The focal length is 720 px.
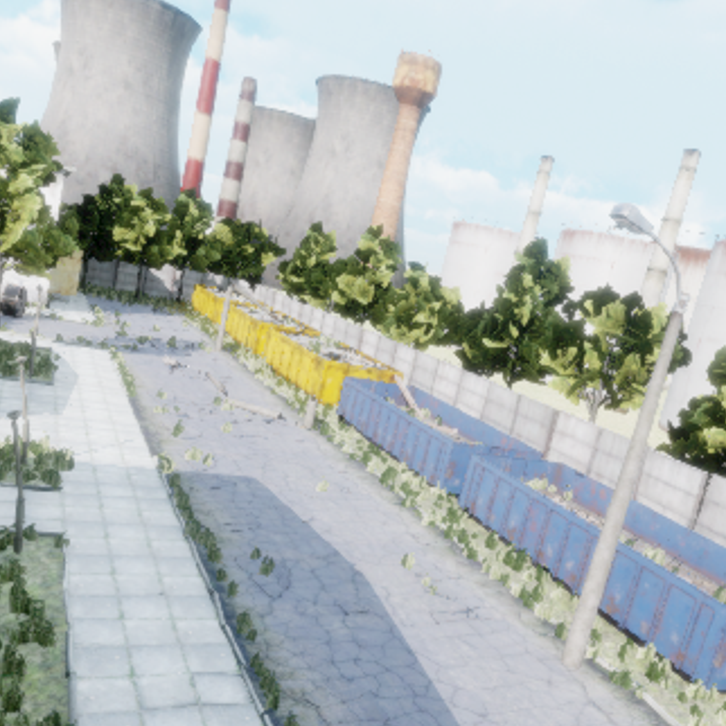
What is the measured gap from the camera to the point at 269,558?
18984 millimetres

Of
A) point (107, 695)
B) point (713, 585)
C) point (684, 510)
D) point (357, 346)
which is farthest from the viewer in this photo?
point (357, 346)

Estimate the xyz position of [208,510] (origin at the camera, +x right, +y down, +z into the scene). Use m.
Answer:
(-4.54, 4.44, 21.15)

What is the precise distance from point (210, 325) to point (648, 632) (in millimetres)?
50216

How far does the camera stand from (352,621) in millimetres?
16490

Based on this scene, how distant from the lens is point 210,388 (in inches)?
1526

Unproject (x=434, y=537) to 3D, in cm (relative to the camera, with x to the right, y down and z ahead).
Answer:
(236, 584, 2334)

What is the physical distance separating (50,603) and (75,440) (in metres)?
11.5

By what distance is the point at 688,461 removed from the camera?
30090 millimetres

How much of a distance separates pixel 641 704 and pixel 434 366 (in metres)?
29.5

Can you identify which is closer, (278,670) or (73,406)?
(278,670)

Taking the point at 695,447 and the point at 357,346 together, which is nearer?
the point at 695,447

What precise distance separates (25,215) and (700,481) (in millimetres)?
31635

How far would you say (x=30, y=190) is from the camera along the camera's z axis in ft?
111

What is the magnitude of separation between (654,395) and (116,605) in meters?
12.5

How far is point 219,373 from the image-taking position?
4385 cm

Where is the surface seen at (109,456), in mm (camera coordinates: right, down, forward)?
(-8512, 3243, 24327)

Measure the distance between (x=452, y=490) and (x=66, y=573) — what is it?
52.9 feet

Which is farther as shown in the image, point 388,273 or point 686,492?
point 388,273

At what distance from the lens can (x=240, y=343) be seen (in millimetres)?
56746

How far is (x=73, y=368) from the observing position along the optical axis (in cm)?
3625

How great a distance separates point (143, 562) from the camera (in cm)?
1718

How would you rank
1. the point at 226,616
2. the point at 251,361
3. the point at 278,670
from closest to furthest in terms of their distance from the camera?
the point at 278,670 < the point at 226,616 < the point at 251,361
